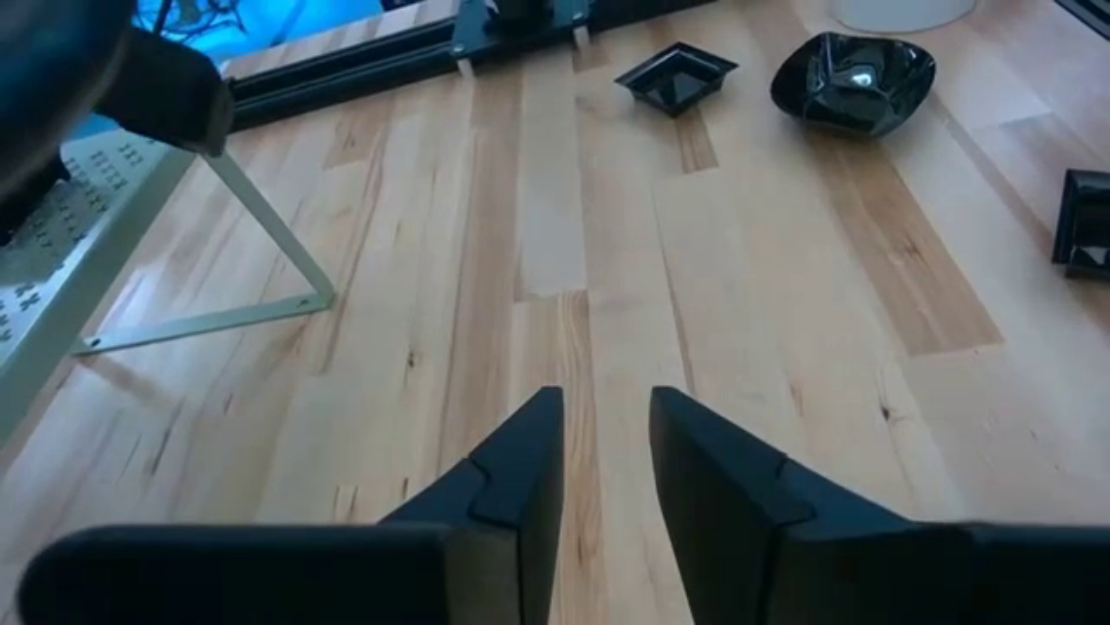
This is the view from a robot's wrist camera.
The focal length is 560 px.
Which horizontal direction does the glossy black dish near (854, 80) take toward the small square black plate near (680, 75) in this image, right or left?
1. right
2. left
2
Would the glossy black dish near (854, 80) be narrow enough for fingers opened to 20 cm?
1. Yes
2. No
1
